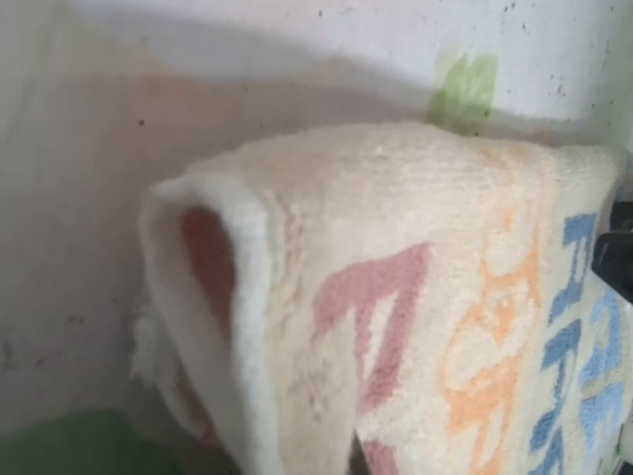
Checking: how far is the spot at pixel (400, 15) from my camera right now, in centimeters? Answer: 10.6 cm
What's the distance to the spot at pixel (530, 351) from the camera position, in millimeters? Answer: 175 mm
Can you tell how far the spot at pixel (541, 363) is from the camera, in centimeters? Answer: 19.0 cm
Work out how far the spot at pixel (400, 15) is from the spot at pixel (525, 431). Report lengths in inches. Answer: 6.1 in
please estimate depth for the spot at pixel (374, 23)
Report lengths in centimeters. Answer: 10.0 cm
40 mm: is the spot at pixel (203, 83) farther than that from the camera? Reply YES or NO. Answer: YES
